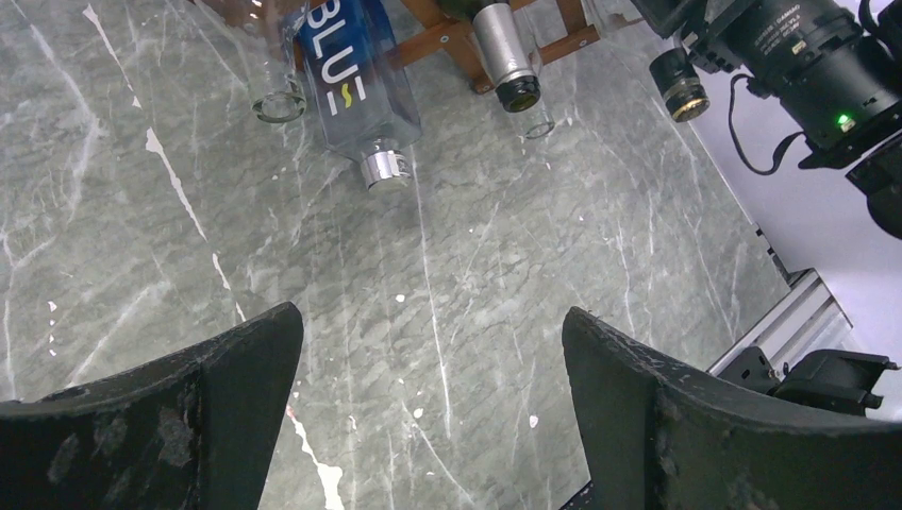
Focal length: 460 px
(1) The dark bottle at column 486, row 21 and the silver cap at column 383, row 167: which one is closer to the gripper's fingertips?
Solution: the silver cap
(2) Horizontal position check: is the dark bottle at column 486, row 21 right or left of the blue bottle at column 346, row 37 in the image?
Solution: right
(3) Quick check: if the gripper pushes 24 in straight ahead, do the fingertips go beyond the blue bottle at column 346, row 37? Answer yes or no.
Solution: yes
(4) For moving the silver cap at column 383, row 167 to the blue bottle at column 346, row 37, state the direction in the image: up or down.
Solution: up
